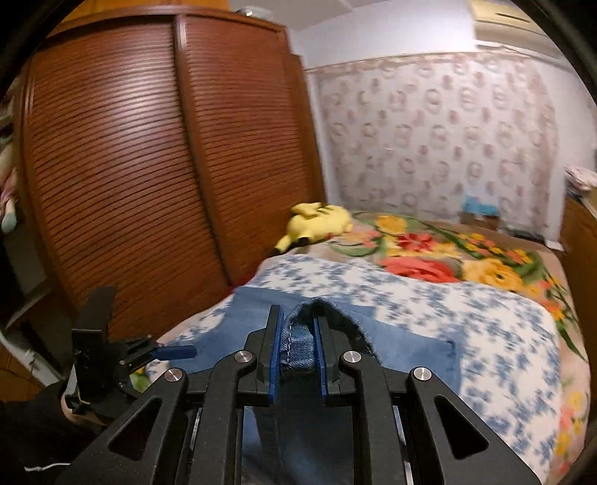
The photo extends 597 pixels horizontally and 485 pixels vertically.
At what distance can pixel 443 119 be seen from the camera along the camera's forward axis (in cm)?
133.6

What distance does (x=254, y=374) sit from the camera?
0.076 metres

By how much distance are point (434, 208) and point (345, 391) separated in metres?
2.069

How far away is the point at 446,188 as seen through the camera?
1586 millimetres

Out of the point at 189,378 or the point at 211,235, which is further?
the point at 211,235

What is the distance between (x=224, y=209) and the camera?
2.936 ft

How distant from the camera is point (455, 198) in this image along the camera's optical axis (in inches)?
62.03

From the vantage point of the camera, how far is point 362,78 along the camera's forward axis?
153.1 cm

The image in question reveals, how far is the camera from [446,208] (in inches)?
65.45

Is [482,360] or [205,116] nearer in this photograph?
[482,360]

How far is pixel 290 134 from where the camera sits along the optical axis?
111.7cm

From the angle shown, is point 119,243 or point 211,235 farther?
point 211,235

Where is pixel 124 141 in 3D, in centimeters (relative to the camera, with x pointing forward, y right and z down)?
(55.3, -57.0, -37.8)

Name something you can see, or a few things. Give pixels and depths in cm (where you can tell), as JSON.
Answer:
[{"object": "pants", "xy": [299, 342]}, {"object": "flowered blanket", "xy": [447, 254], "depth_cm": 93.5}, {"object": "wooden slatted wardrobe", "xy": [149, 168], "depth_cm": 65.5}]

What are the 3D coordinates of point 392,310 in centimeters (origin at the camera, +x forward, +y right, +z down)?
(36.4, 15.8, 9.2)

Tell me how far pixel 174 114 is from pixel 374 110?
163.5cm

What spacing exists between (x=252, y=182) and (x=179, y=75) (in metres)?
0.574

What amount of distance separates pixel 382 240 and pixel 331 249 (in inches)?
11.11
